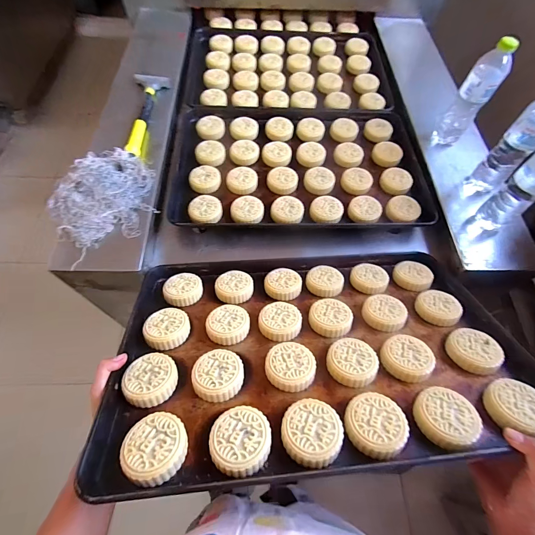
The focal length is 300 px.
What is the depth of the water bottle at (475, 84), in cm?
69.0
